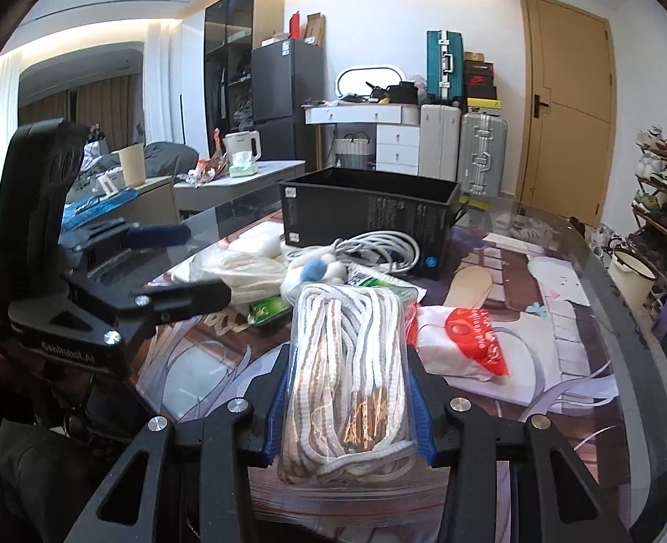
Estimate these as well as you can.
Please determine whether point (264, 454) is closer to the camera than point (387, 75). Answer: yes
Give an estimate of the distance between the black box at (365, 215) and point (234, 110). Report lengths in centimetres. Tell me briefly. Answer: Best guess: 305.6 centimeters.
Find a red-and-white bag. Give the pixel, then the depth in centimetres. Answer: (471, 338), 15.1 centimeters
